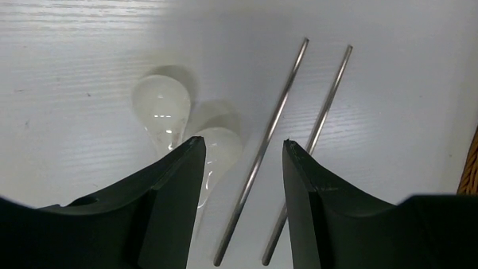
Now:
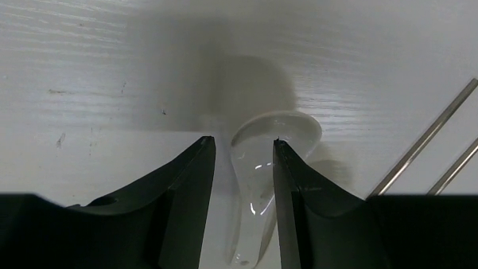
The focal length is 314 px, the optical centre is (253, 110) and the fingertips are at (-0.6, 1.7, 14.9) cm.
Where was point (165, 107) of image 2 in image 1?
[89, 91]
